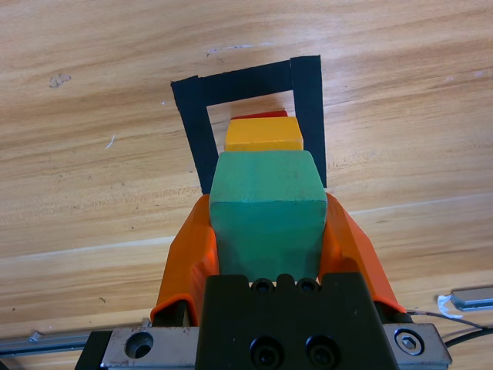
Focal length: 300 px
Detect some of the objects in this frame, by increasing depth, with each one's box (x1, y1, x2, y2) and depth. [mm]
- yellow block: [225, 117, 304, 151]; 155 mm
- black tape square: [171, 56, 327, 194]; 213 mm
- red block: [231, 110, 288, 119]; 217 mm

